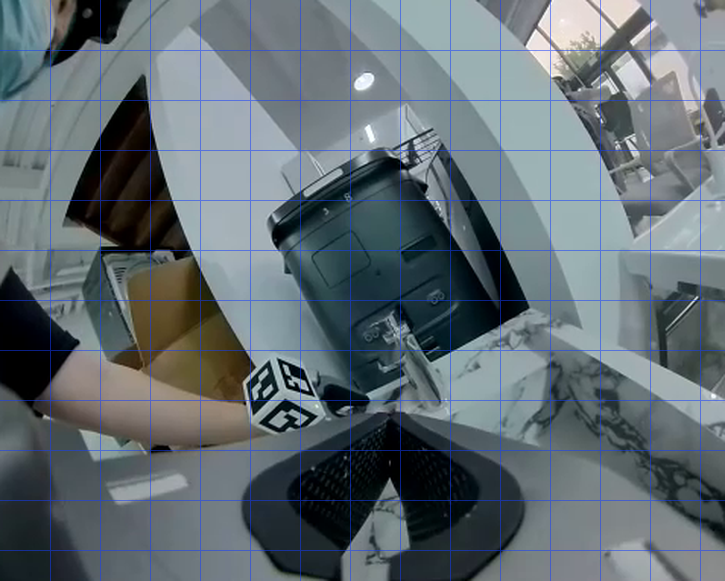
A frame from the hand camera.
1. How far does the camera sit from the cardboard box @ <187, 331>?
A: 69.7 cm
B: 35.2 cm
A: 69.7 cm
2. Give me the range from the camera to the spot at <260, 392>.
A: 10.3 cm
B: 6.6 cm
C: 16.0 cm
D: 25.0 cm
D: 25.0 cm
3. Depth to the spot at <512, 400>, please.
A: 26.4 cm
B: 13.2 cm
A: 26.4 cm
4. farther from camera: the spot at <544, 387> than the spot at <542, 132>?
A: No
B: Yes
A: No
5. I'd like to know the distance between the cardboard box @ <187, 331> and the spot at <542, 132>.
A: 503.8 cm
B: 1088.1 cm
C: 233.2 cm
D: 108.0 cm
D: 108.0 cm
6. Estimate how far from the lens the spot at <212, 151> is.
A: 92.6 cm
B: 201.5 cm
A: 92.6 cm
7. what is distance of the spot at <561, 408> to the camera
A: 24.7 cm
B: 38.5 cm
A: 24.7 cm
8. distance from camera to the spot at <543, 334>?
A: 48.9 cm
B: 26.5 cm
B: 26.5 cm
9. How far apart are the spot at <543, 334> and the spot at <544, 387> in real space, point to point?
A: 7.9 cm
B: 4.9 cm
A: 7.9 cm
